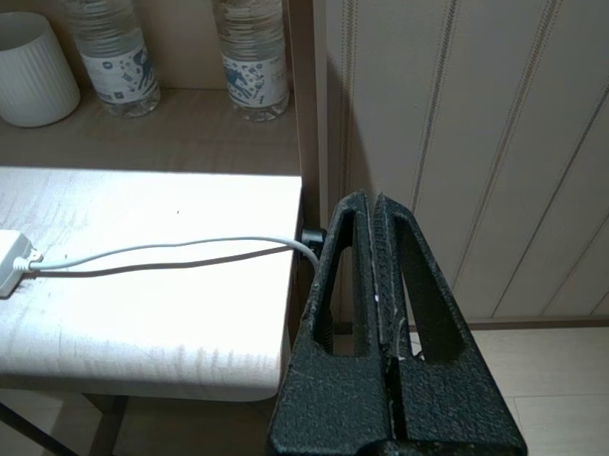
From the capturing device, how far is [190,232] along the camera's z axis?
0.424 m

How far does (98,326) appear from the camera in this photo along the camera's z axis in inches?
14.61

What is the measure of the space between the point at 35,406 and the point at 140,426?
0.253 meters

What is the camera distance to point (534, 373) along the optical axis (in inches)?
40.86

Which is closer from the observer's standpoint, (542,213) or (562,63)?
(562,63)

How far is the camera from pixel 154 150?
1.644ft

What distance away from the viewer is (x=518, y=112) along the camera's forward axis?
24.97 inches

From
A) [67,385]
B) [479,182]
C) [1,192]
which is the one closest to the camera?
[67,385]

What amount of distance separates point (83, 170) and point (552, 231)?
75.2 centimetres

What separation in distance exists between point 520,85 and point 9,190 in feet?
1.974

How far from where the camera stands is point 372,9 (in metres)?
0.533

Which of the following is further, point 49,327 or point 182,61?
point 182,61

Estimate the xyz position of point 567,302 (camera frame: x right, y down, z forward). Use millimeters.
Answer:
(582, 165, 1015)

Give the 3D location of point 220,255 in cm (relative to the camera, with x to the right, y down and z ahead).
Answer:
(-7.1, 2.3, 40.6)

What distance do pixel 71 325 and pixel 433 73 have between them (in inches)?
19.35

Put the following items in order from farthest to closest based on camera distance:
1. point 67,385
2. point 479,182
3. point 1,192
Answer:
point 479,182
point 1,192
point 67,385

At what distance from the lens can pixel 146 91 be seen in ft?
1.719

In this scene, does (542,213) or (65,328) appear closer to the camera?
(65,328)

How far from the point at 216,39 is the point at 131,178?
18.5 cm

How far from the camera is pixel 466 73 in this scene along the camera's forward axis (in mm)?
591

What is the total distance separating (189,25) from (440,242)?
0.566 m

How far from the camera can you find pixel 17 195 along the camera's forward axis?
47.1cm

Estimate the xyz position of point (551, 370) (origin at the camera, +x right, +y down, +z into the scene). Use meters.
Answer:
(0.559, 0.324, 1.038)
